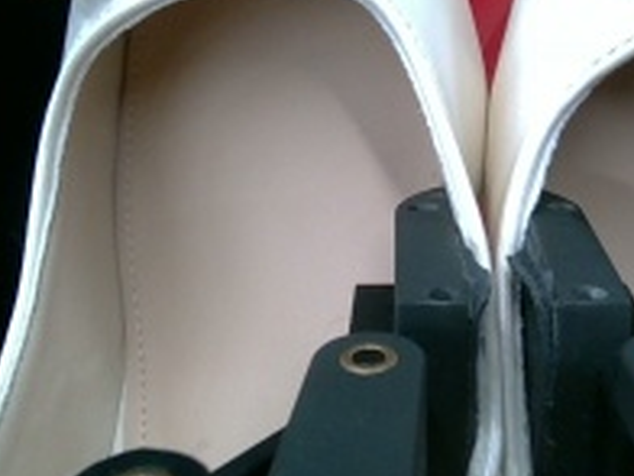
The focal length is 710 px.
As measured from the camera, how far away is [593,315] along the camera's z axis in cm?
7.3

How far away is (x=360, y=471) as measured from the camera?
5.8 cm

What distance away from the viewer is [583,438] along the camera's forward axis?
78mm

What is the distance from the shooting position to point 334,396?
0.067 meters

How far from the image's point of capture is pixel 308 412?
0.065m
